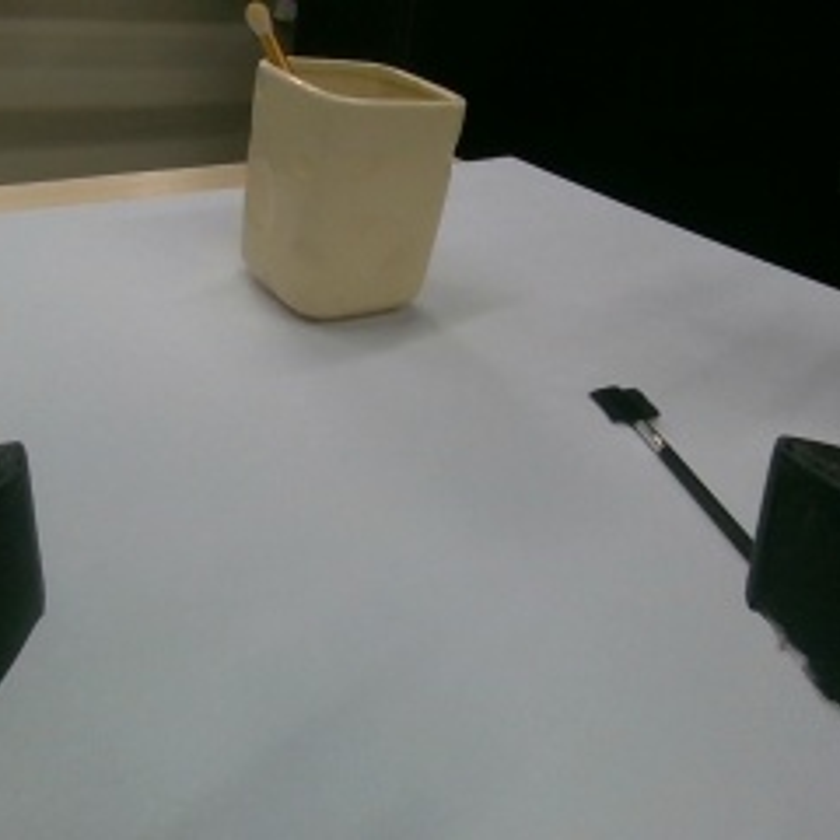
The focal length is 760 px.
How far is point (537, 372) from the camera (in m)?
0.380
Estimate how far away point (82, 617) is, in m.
0.218
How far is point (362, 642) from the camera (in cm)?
22.7
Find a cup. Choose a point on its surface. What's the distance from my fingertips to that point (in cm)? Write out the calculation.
Where the fingertips would meet: at (384, 471), depth ~ 11.4 cm
Cup: at (358, 124), depth ~ 32.7 cm
Ahead = object depth - fingertip depth = 32.7 - 11.4 = 21.3 cm
Right of the fingertips ~ 0.7 cm
Down from the fingertips ~ -13.5 cm
Straight-line distance = sqrt(ahead**2 + right**2 + down**2) = sqrt(21.3**2 + 0.7**2 + (-13.5)**2) = 25.2 cm
